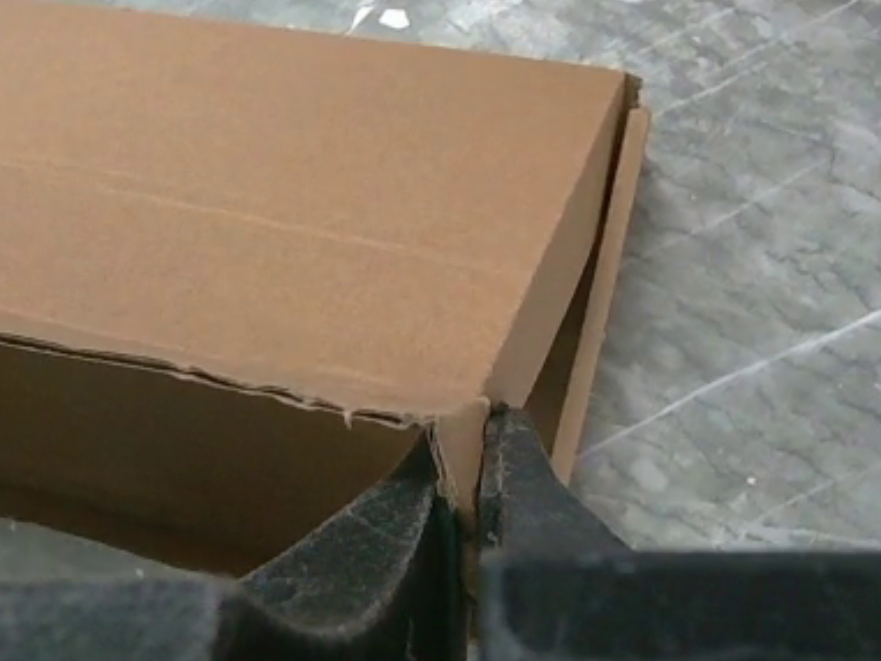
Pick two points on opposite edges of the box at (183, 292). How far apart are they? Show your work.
Physical size ≈ 14.1 cm
Edge pixels: (152, 556), (215, 21)
Size in the image = √((215 − 152)² + (556 − 21)²) = 539 px
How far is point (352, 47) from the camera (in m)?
0.23
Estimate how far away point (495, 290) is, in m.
0.15
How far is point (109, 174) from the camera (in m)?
0.17
